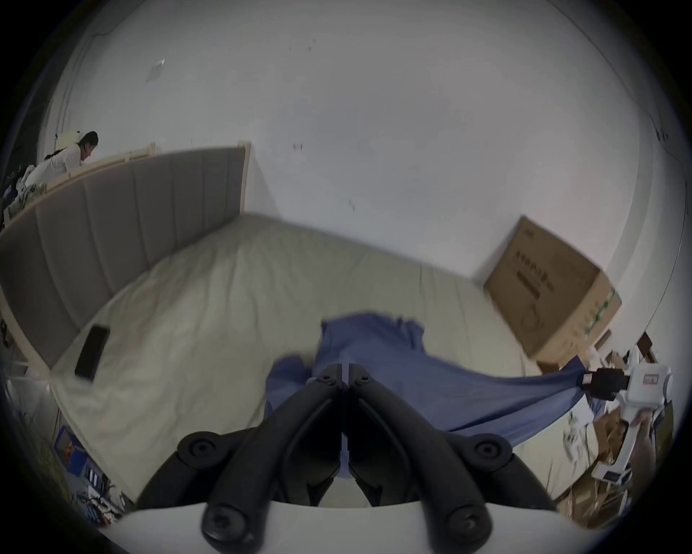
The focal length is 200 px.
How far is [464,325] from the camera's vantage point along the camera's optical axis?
0.68 meters

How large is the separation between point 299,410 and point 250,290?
0.56 m

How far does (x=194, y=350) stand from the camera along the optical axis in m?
0.35

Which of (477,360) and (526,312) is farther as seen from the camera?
(526,312)

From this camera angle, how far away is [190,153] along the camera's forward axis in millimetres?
473

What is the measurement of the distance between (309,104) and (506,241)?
124.3 cm

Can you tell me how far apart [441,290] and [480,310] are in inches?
8.60

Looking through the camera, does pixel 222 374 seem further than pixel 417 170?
No

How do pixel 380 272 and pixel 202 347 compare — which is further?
pixel 380 272

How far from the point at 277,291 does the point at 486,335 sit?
2.548ft

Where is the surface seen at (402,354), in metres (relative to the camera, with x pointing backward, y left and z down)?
(-0.475, -0.138, 0.191)

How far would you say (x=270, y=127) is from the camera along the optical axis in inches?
29.57

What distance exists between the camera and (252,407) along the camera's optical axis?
0.30 m

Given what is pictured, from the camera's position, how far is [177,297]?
44.0 cm

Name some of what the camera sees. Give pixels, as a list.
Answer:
- person [74,151]
- dark phone [92,353]
- grey padded headboard [112,217]

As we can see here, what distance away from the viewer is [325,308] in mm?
582

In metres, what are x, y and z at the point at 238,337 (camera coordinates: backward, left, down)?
(-0.416, 0.247, 0.135)

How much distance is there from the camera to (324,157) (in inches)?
32.46
